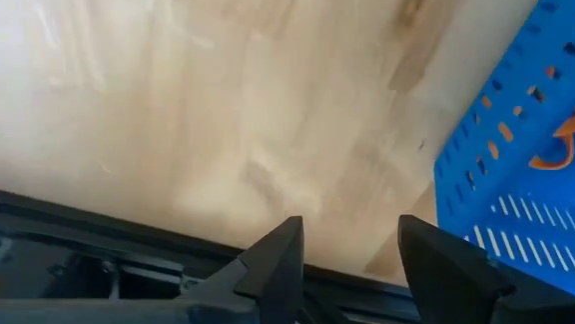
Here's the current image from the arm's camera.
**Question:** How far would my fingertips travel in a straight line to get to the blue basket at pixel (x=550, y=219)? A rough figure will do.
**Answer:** 12 centimetres

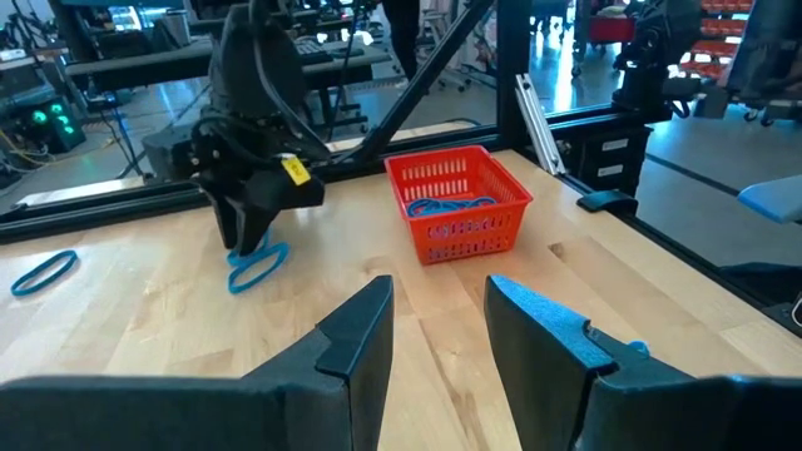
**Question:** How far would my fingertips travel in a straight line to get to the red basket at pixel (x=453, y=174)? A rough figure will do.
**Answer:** 38 centimetres

